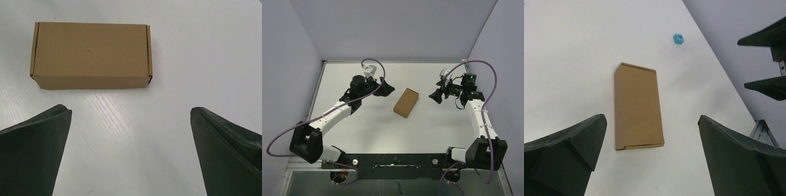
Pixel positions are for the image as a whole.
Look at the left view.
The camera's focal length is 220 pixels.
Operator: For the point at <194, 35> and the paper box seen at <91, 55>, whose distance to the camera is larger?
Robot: The farther one is the point at <194, 35>.
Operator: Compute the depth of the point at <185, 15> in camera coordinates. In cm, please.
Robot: The camera is 42.4cm from the point at <185, 15>.
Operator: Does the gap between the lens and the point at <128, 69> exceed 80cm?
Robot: No
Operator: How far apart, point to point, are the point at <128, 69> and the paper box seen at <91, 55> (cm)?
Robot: Approximately 5.9cm.
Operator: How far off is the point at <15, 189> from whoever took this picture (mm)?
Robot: About 83mm from the camera.
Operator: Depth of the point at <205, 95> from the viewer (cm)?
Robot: Roughly 38.8cm from the viewpoint.
